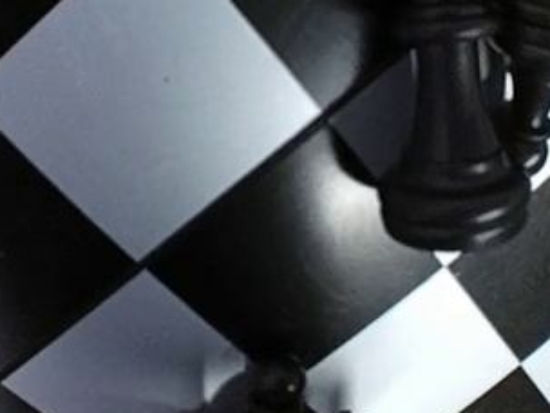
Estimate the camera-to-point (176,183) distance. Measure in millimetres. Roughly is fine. That's 79mm.
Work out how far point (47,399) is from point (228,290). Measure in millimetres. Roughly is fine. That's roughly 35mm.
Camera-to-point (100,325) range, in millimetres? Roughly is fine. Approximately 86mm.
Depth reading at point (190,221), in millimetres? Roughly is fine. 81mm or so.
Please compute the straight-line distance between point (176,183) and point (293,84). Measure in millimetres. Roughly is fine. Approximately 19mm.
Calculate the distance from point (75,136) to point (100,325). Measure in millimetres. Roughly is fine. They're about 29mm apart.
